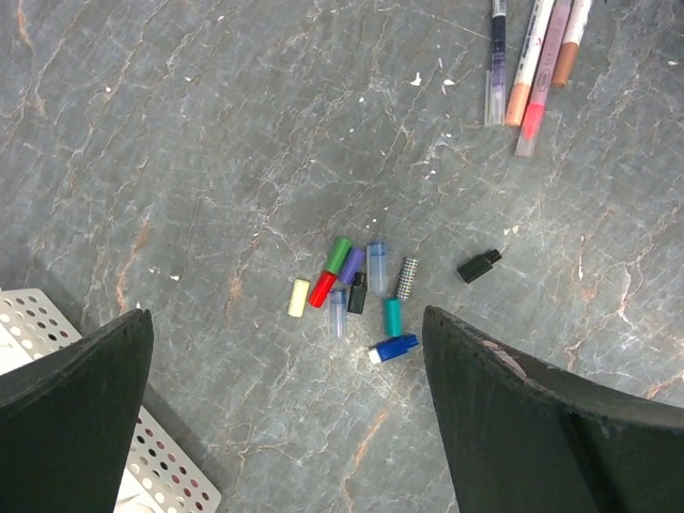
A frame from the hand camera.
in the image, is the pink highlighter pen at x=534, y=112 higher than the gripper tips yes
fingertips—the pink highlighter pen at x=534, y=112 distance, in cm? ~30.3 cm
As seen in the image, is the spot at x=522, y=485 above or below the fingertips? below
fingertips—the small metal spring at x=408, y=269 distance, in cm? ~24.6 cm
